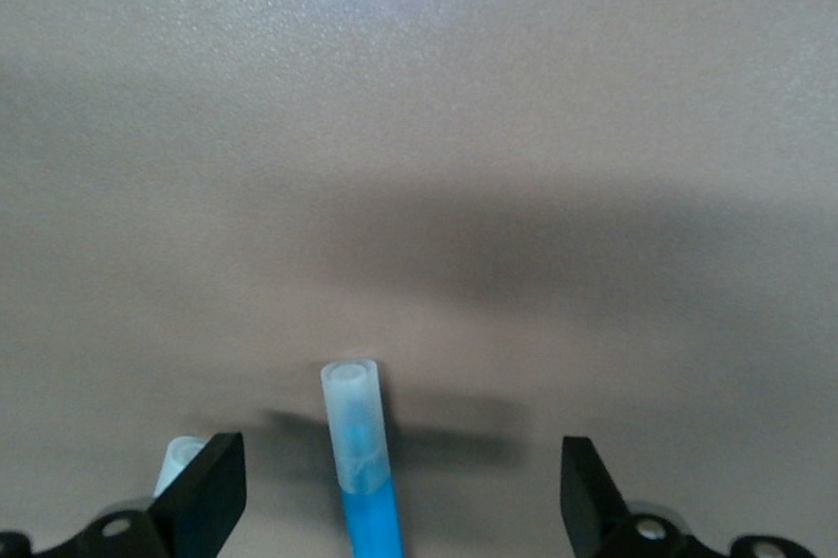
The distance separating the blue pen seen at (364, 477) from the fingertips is 1.5 centimeters.
